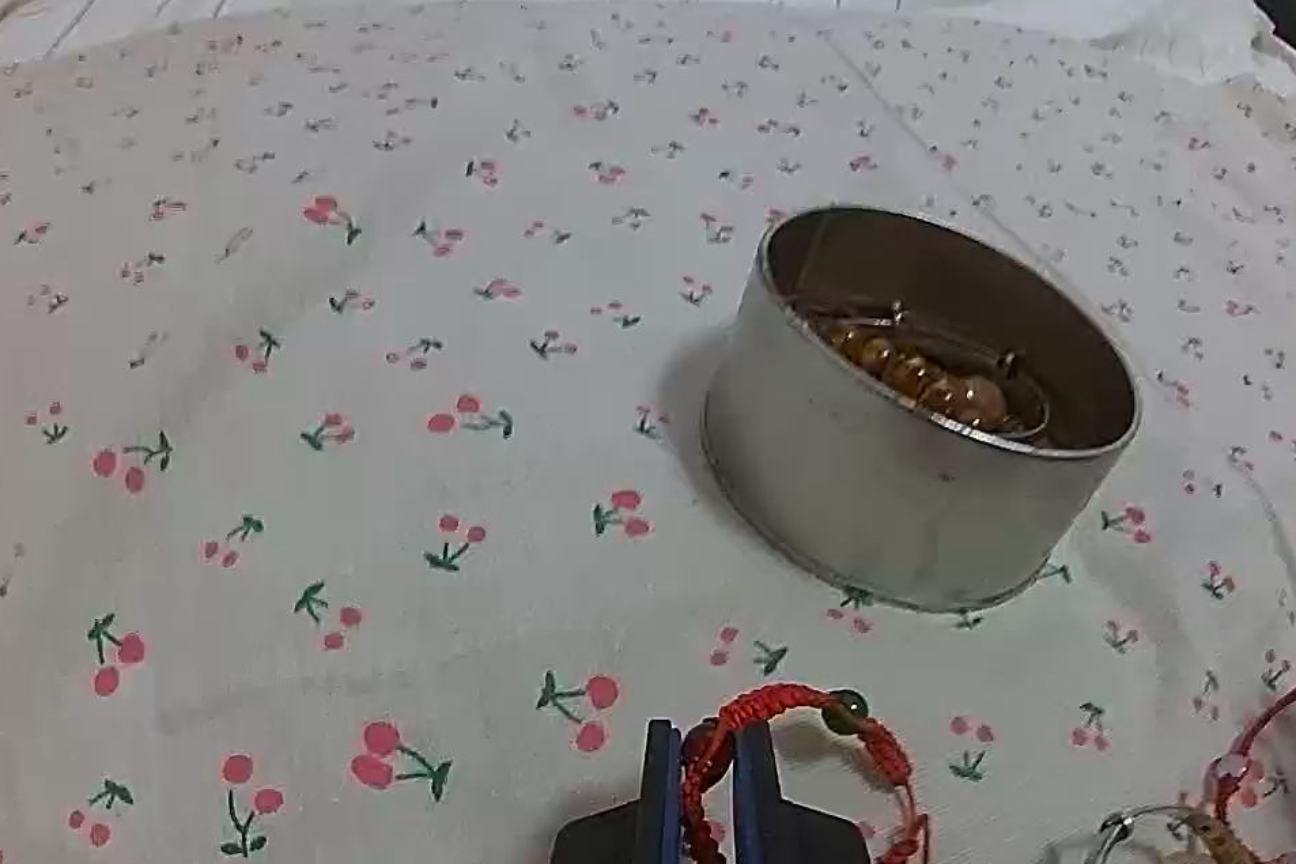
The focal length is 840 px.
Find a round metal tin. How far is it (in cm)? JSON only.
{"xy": [905, 453], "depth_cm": 15.4}
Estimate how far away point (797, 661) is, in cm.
16.3
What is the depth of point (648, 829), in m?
0.095
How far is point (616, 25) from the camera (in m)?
0.354
